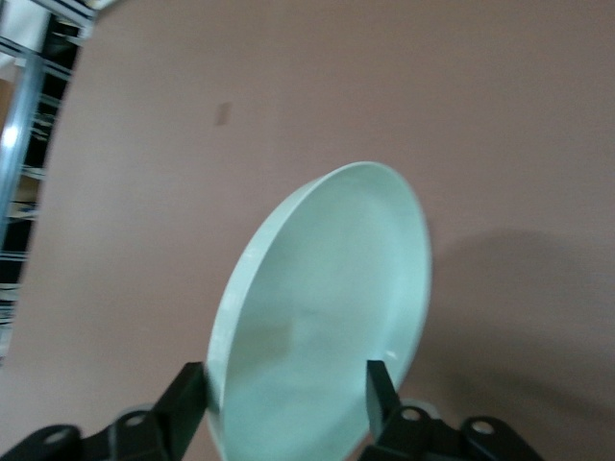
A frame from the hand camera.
Depth ordering question: point (527, 60) in front of point (397, 121) relative to the camera? Reply YES or NO.
Answer: YES.
